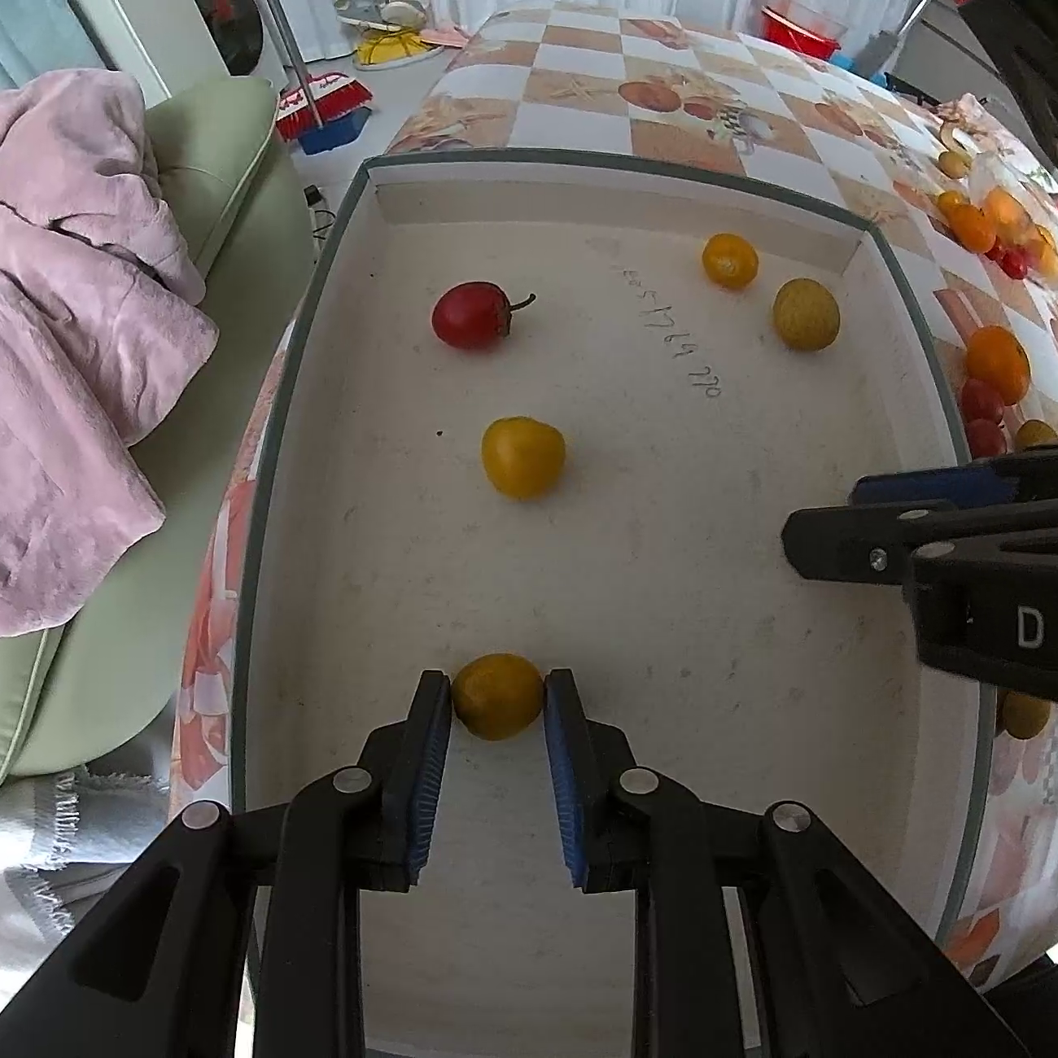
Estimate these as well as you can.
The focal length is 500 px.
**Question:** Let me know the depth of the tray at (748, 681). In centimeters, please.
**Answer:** Close to 12.6 cm.

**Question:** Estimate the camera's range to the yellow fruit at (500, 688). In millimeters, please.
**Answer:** It's 113 mm away.

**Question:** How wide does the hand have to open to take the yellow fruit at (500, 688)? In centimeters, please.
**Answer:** Around 2.2 cm across.

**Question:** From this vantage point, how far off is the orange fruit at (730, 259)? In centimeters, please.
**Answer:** It's 14.2 cm away.

